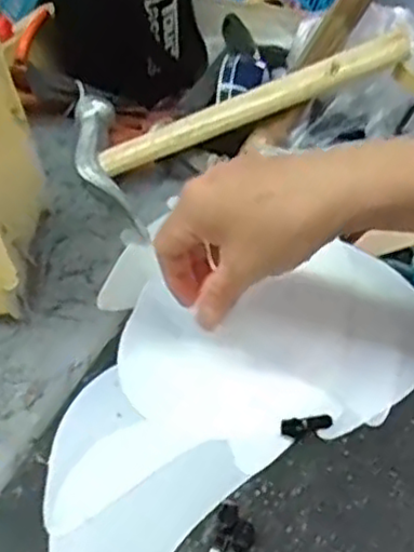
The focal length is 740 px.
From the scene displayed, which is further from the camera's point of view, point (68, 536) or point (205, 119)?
point (205, 119)

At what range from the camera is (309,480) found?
1.219 ft

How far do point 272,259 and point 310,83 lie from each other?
0.201 m

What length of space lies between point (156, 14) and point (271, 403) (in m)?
0.359

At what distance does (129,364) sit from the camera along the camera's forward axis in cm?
42.9

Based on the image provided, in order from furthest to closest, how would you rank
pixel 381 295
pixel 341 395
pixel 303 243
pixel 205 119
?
pixel 205 119 > pixel 381 295 > pixel 341 395 > pixel 303 243

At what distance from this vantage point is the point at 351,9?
1.814 feet

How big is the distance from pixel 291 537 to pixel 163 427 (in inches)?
3.66

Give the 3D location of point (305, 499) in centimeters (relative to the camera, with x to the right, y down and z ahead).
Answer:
(5.0, 11.3, 36.3)

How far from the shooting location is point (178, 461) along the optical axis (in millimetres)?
383

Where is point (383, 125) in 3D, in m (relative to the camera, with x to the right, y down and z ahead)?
(0.126, -0.106, 0.537)

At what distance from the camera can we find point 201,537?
351mm

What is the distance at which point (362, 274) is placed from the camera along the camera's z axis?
462 millimetres

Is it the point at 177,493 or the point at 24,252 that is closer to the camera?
the point at 177,493

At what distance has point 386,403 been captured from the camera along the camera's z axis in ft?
1.327

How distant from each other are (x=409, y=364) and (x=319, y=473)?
0.299 ft

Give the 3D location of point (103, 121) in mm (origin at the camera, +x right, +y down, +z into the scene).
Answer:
(-75, -112, 572)

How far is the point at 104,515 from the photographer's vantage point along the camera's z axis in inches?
14.29

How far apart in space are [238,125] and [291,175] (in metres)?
0.188

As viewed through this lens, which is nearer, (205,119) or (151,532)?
(151,532)

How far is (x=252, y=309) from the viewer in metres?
0.450

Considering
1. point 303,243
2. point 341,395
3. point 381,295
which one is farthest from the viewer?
point 381,295

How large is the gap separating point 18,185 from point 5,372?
12.6 cm
